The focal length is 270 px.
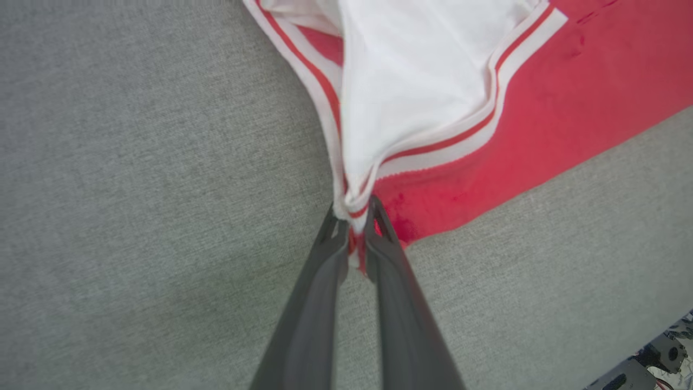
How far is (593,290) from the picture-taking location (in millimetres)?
160

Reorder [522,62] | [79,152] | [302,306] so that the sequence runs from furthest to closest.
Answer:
1. [522,62]
2. [79,152]
3. [302,306]

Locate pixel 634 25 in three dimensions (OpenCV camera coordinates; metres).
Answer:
(0.180, -0.100, 0.154)

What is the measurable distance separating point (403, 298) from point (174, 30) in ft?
0.482

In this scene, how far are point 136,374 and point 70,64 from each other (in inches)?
5.72

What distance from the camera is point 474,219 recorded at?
5.53 inches

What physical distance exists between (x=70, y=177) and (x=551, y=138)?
0.791 feet

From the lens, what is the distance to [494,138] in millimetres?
137

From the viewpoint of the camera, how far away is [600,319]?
16.5 cm

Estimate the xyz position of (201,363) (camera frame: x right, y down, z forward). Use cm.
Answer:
(-6.9, 8.5, 12.1)

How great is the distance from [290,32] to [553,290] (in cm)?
20.3

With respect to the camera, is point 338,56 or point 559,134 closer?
point 338,56

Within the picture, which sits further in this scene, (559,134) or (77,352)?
(559,134)

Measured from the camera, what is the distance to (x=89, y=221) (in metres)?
0.113

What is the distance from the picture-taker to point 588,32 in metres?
0.147

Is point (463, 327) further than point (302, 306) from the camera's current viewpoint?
Yes

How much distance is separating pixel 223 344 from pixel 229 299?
2.2cm

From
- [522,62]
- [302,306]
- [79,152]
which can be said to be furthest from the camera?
[522,62]

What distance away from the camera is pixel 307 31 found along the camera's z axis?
0.126 metres

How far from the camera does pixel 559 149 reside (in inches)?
5.78

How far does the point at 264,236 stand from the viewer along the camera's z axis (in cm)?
12.3

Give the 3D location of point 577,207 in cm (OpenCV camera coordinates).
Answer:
(13.5, 1.3, 15.2)
